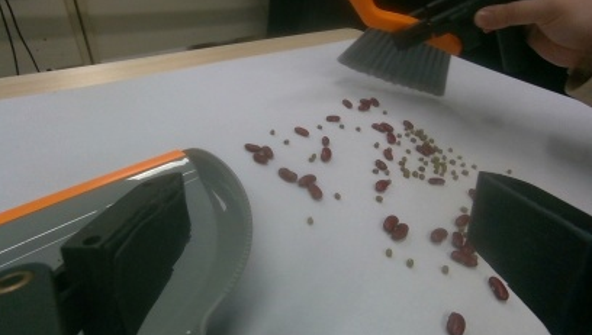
**quick q: the point at (x=211, y=89) under 70cm from the cam?**
Yes

**Which is farther from the spot the photo was taken from, the point at (x=348, y=174) or the point at (x=444, y=38)?**
point at (x=444, y=38)

**Is the point at (x=354, y=180) less than 14cm from the camera?**
No

**What's the camera depth reading for the point at (x=412, y=174)? Answer in cm. Round it.**
28

**How far back from the lens is the point at (x=145, y=163)? Answer in cm. Round it.**
24

